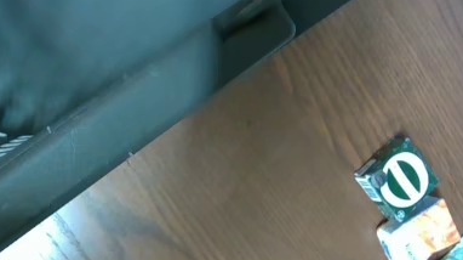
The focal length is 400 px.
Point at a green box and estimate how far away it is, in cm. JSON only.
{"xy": [395, 176], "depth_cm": 39.8}
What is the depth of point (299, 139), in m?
0.402
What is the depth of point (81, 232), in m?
0.367
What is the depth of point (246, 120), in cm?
39.1
